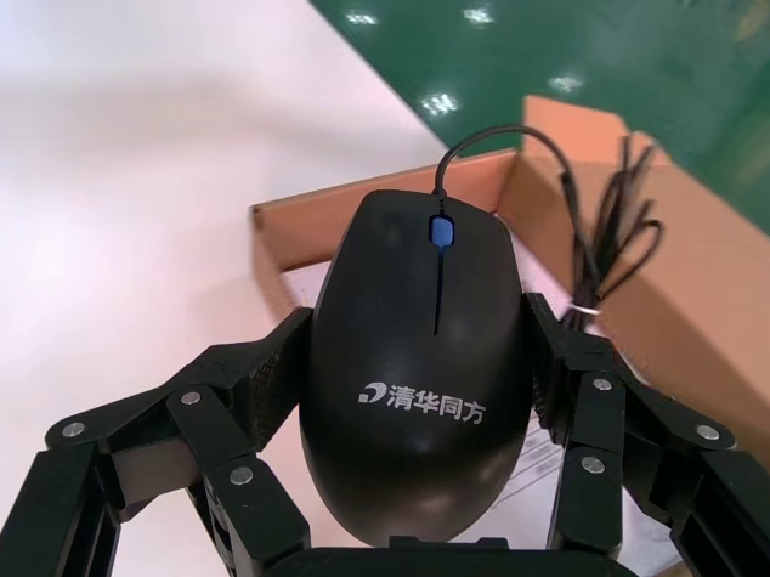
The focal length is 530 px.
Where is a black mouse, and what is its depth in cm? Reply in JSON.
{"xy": [417, 395], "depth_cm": 12.2}
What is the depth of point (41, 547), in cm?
7.4
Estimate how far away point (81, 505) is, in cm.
8.3
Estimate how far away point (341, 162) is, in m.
0.41
